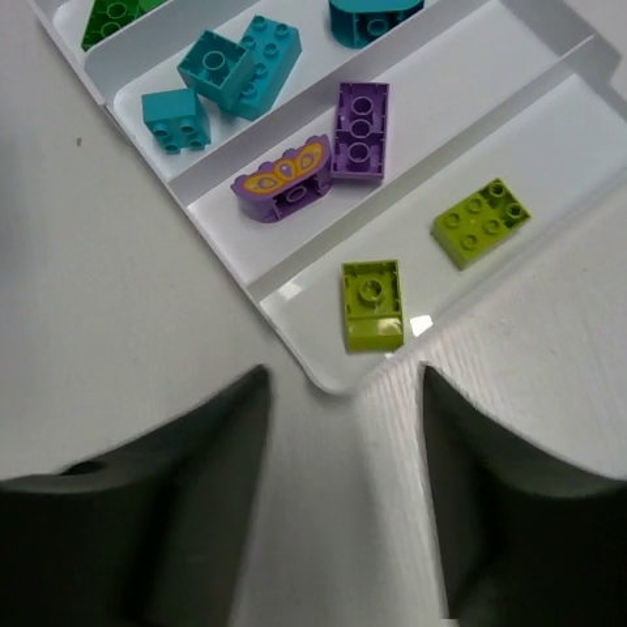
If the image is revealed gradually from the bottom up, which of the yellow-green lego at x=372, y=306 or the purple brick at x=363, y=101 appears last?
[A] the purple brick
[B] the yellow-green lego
[A] the purple brick
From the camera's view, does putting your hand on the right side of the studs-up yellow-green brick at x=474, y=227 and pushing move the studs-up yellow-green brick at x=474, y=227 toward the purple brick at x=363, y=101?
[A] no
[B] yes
[B] yes
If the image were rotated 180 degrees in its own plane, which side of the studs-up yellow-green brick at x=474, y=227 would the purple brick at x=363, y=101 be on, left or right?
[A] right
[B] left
[A] right
